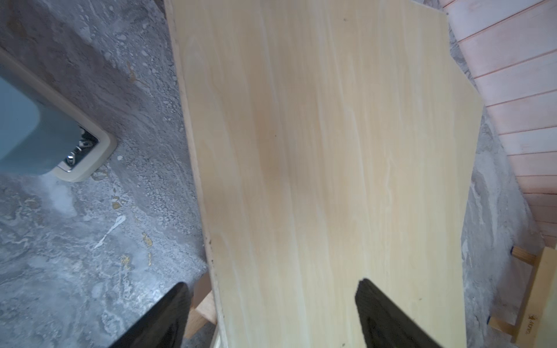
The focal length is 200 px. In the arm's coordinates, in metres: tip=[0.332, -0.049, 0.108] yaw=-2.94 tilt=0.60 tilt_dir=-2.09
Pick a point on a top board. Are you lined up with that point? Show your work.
Top board: at (331, 151)
Where the gripper would land, going straight down: (252, 261)
Offset right in the picture ~ 0.066 m
Offset up in the picture ~ 0.068 m
Picture right, in the arm's axes = (cos(yaw), sin(yaw)) = (cos(-2.94), sin(-2.94)) = (-0.980, -0.200)
Picture up, in the arm's axes = (-sin(yaw), cos(yaw)) = (0.200, -0.980)
Move = offset right * picture right + offset up * picture up = 0.066 * (-0.980, -0.200) + 0.068 * (0.200, -0.980) = (-0.051, -0.080) m
Target = tip + move = (0.332, -0.049) + (-0.051, -0.080) = (0.281, -0.129) m
Distance to move = sqrt((-0.051)**2 + (-0.080)**2) = 0.095 m
Lined up (within 0.02 m)? 0.095 >= 0.02, so no
